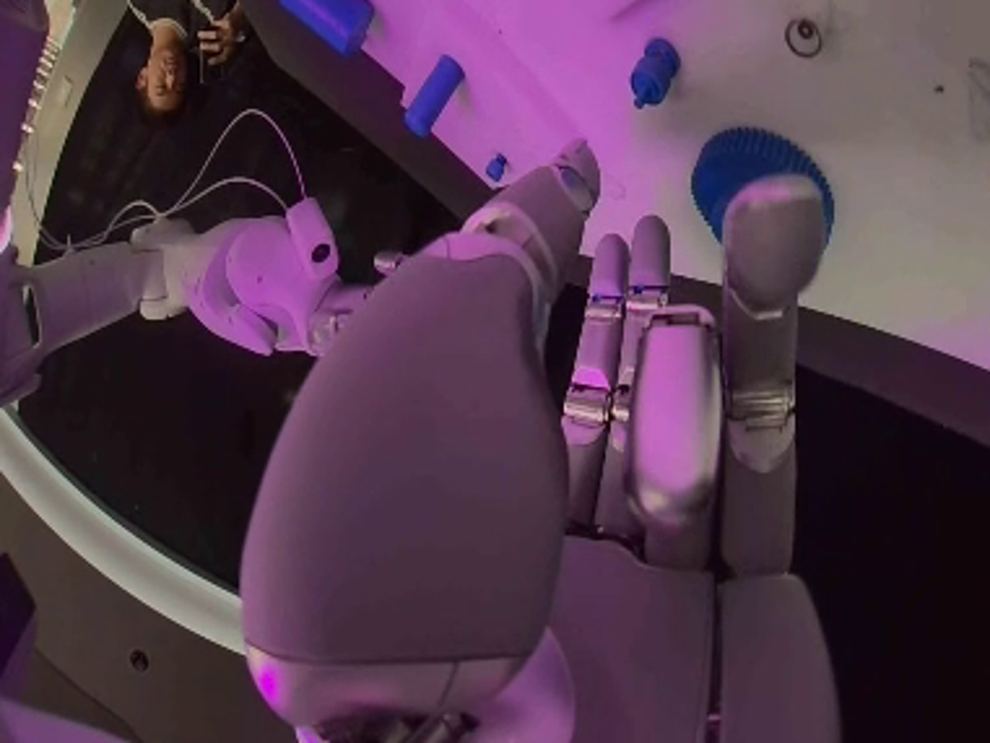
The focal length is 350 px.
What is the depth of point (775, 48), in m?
0.077
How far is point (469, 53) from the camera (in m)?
0.161
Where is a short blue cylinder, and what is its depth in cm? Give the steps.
Pixel: (430, 100)
Opposite edges: (412, 131), (455, 61)
Size in pixels = √((455 − 412)² + (131 − 61)²) = 82 px
Actual size ≈ 4.0 cm
Depth = focal length × actual size ÷ size in pixels = 350 × 4.0 ÷ 82 = 17.1 cm
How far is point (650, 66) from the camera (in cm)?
10.7
